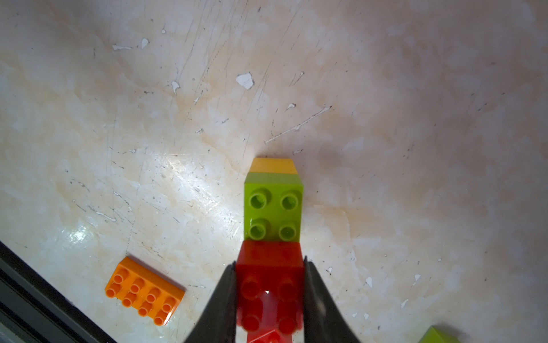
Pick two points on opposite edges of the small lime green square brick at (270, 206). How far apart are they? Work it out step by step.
True span ≈ 3.0 cm
Endpoints: (244, 206), (301, 208)
Span in pixels = √((301 - 244)² + (208 - 206)²) = 57 px
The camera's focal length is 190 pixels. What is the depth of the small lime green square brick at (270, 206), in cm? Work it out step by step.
Distance from the camera = focal length × true span / span in pixels = 190 × 3.0 / 57 = 10.0 cm
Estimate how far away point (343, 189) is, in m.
0.16
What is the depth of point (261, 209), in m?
0.10
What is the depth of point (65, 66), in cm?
14.9
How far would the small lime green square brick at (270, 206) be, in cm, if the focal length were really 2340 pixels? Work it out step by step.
Distance from the camera = focal length × true span / span in pixels = 2340 × 3.0 / 57 = 123.2 cm
